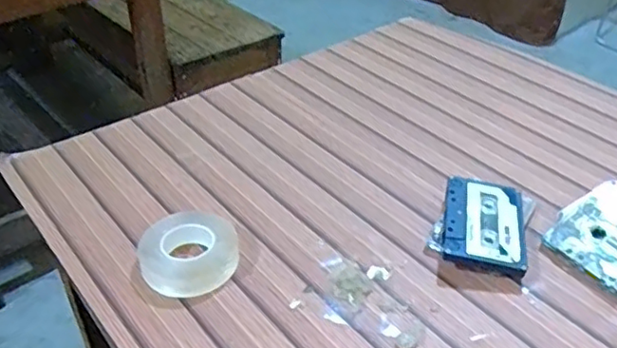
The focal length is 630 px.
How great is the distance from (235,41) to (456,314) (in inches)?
45.77

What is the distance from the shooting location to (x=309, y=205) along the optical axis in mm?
561

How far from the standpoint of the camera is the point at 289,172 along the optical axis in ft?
2.02

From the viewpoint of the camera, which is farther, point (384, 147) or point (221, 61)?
point (221, 61)

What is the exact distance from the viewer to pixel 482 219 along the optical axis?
513 millimetres

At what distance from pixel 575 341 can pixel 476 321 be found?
68 millimetres

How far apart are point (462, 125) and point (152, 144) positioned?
0.33m

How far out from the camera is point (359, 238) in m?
0.52

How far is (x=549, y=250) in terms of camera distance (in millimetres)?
510

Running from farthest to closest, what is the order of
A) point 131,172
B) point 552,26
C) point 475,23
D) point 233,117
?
point 475,23 > point 552,26 > point 233,117 > point 131,172

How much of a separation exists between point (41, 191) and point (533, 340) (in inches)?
17.38

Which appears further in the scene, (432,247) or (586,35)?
(586,35)

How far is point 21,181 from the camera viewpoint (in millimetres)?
601

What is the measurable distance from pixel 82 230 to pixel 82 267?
4.3 centimetres

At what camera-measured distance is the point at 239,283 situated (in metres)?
0.49

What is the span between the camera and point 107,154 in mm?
620

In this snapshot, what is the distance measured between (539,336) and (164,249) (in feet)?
0.93

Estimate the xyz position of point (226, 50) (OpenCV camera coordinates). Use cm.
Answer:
(-19.7, -29.5, 150.5)

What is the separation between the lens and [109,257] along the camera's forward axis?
50.5 cm

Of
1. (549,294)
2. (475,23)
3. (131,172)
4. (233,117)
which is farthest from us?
(475,23)

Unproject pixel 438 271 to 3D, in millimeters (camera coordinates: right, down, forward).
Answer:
(102, 77, 494)

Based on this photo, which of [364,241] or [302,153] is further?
[302,153]

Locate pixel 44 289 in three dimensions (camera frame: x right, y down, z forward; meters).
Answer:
(-0.612, 0.267, 1.453)
